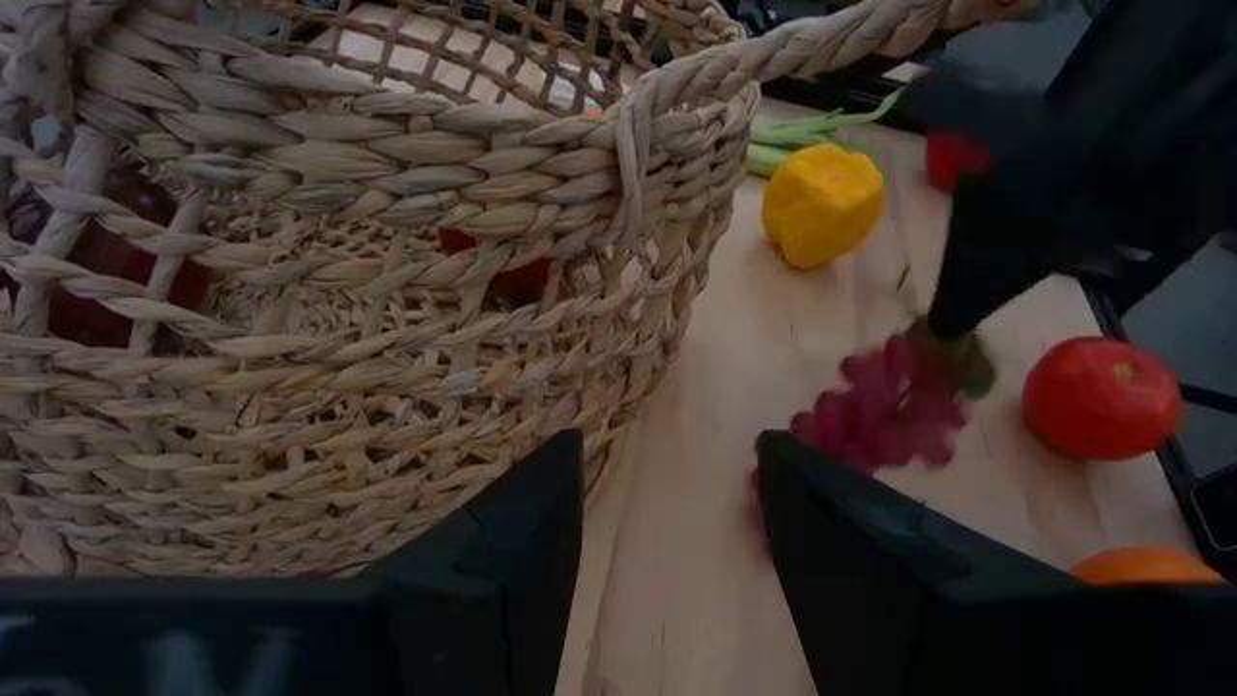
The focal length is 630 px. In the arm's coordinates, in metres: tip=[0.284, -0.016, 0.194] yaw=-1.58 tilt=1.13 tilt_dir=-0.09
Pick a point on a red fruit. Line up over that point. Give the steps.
Red fruit: pixel (1102, 395)
Where the gripper would land: below the image
Error right in the image ≈ 0.291 m
Error up in the image ≈ 0.170 m
Image right, in the arm's axes = (cos(yaw), sin(yaw)) = (cos(-1.58), sin(-1.58)) = (-0.009, -1.000)
Image up, in the arm's axes = (-sin(yaw), cos(yaw)) = (1.000, -0.009)
Move = error right * image right + error up * image up = 0.291 * (-0.009, -1.000) + 0.170 * (1.000, -0.009) = (0.167, -0.293) m
Goal = tip + move = (0.284, -0.016) + (0.167, -0.293) = (0.451, -0.309) m
Length of the move = sqrt(0.167^2 + (-0.293)^2) = 0.337 m
Already lined up (within 0.02 m)? 0.337 >= 0.02, so no
